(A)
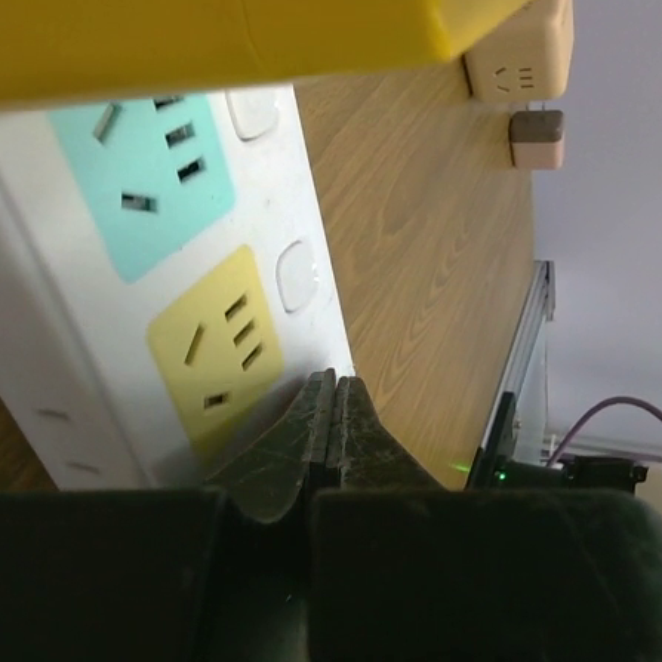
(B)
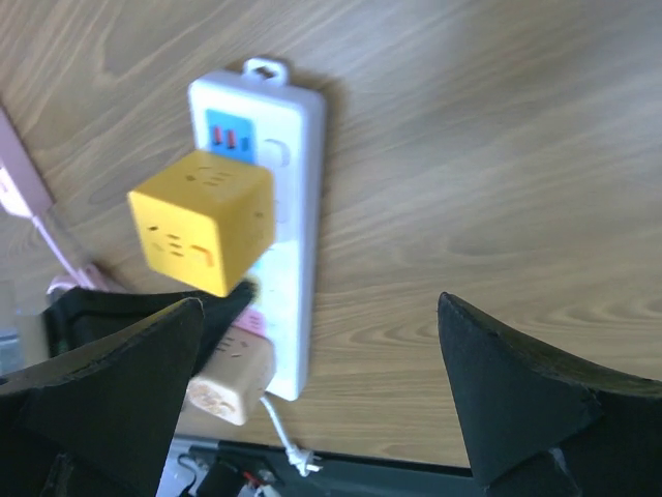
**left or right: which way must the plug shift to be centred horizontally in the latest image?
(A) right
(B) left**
A

